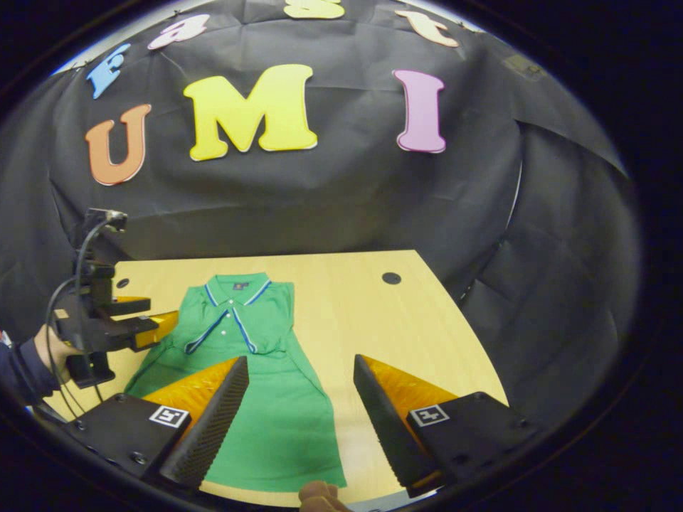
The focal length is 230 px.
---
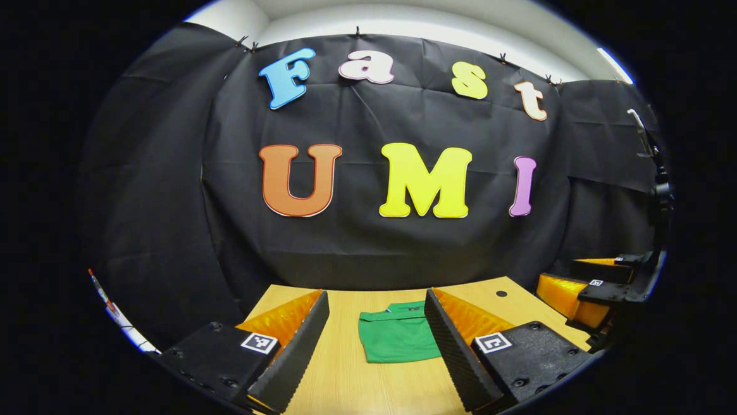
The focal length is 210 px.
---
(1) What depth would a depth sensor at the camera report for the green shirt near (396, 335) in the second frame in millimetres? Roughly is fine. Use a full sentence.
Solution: In camera coordinates, the green shirt near (396, 335) in the second frame has a depth of 475 mm.
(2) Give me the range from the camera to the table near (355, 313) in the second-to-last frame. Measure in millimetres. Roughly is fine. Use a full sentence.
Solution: The distance from the camera to the table near (355, 313) in the second-to-last frame is 504 mm.
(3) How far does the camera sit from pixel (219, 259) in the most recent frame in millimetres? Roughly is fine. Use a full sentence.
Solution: Seen from the camera, pixel (219, 259) in the most recent frame lies at a depth of 656 mm.
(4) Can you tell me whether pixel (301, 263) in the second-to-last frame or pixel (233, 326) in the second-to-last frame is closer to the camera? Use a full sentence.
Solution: Comparing pixel (301, 263) in the second-to-last frame with pixel (233, 326) in the second-to-last frame, the nearer to the camera is pixel (233, 326) in the second-to-last frame.
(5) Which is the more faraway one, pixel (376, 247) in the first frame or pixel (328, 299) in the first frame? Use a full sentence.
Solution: Of the pair pixel (376, 247) in the first frame and pixel (328, 299) in the first frame, the one farther out is pixel (376, 247) in the first frame.
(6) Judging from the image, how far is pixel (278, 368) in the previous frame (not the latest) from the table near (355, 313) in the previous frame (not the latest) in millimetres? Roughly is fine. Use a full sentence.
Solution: Between pixel (278, 368) in the previous frame (not the latest) and the table near (355, 313) in the previous frame (not the latest), the distance is 221 mm.
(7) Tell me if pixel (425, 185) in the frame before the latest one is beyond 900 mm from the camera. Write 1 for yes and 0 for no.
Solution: 0
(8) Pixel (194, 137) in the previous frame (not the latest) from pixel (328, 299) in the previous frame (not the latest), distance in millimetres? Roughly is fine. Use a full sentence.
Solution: The segment joining pixel (194, 137) in the previous frame (not the latest) and pixel (328, 299) in the previous frame (not the latest) has a length of 625 mm.
